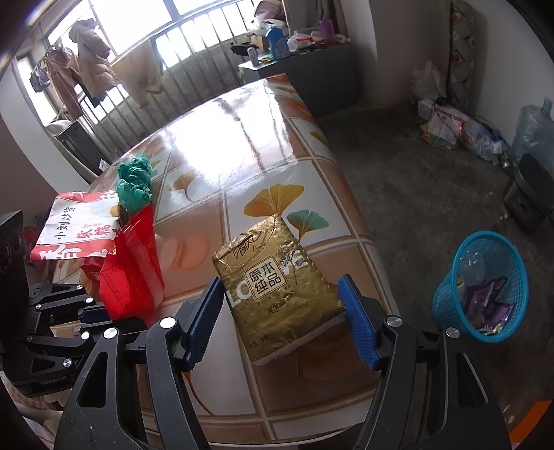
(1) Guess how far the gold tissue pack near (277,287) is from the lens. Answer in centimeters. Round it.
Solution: Roughly 10 centimeters from the viewpoint.
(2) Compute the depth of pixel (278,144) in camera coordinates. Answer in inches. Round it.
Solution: Pixel (278,144) sits about 9 inches away.
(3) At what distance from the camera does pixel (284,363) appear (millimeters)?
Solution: The camera is 108 millimeters from pixel (284,363).
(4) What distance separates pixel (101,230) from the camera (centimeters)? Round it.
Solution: Around 18 centimeters.
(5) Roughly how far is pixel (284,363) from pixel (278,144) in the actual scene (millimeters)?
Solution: roughly 210 millimeters
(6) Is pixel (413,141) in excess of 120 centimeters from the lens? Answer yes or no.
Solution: no
